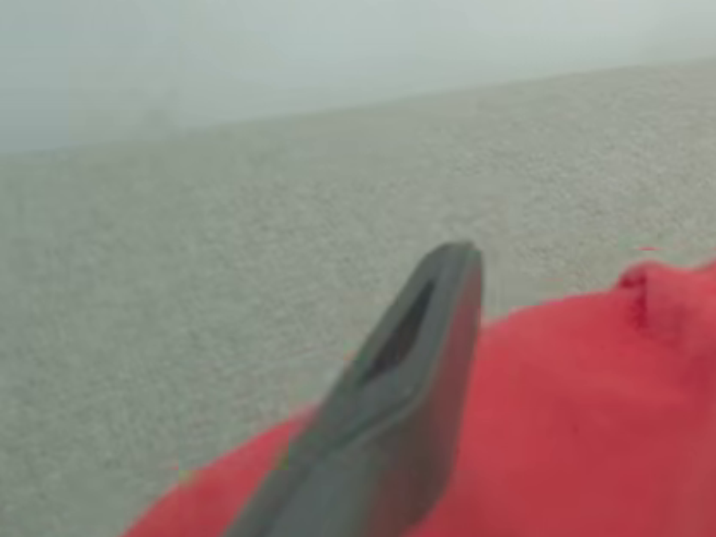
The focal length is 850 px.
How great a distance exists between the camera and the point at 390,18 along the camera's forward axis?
48.9 centimetres

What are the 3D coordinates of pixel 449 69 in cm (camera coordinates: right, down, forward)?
(5.5, -12.4, 52.5)

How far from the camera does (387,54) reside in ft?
1.65

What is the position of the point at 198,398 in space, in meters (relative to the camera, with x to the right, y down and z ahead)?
(-0.040, 0.034, 0.245)

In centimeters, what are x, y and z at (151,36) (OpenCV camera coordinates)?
(-10.0, -11.7, 45.6)

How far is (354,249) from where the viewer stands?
304 millimetres

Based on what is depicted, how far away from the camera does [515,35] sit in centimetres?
52.4

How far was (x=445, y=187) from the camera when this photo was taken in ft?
1.10

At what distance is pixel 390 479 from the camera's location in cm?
8.2

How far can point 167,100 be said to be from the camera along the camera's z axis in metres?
0.48

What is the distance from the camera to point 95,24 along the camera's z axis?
17.44 inches

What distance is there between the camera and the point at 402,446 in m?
0.08
